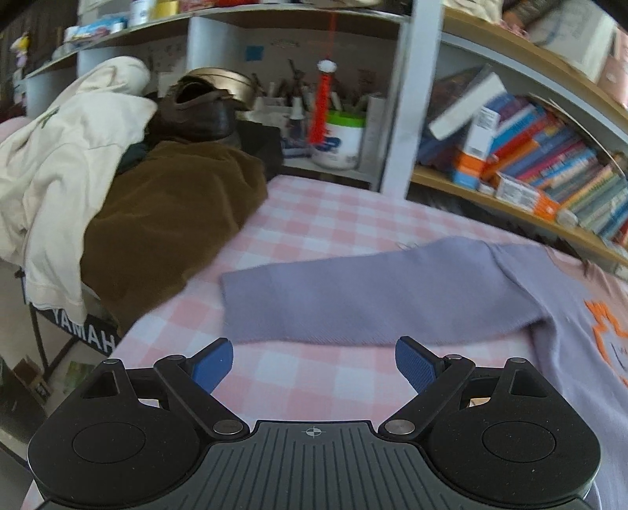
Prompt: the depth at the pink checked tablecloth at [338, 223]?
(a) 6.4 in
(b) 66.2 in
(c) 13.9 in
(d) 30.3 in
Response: c

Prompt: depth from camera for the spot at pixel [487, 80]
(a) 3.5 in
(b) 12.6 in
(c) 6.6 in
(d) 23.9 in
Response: b

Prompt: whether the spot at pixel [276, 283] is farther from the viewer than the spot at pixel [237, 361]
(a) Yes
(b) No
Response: a

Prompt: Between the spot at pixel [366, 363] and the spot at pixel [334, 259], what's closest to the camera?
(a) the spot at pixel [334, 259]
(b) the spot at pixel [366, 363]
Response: b

